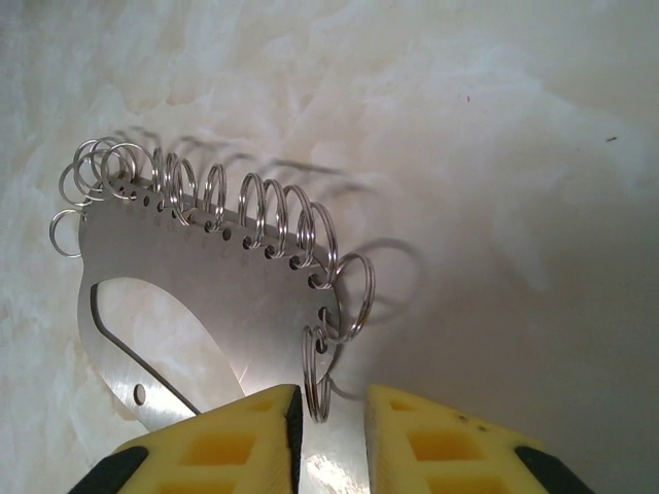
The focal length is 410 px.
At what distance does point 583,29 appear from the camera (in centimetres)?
8.3

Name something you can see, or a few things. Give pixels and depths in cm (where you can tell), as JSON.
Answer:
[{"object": "metal plate", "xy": [238, 298], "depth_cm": 12.9}, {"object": "rings", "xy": [258, 220]}]

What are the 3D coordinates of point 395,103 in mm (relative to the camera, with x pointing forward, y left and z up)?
(106, -17, 39)

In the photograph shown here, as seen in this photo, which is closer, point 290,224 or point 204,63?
point 290,224

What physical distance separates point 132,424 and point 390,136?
0.142 metres

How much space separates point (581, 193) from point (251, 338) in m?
0.094

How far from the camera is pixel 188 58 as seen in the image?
16.2 cm

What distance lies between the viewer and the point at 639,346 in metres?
0.072

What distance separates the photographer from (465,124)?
0.095 metres

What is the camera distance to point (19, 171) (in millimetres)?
255

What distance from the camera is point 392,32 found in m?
0.109

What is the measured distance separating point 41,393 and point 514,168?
0.769ft

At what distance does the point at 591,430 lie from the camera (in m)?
0.074

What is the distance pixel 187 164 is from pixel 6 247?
180mm

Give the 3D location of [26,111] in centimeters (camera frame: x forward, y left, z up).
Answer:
(26.0, 19.7, 9.1)

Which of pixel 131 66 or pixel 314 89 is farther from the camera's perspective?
pixel 131 66

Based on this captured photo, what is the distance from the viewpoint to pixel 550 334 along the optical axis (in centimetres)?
8.0

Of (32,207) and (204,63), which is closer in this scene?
(204,63)
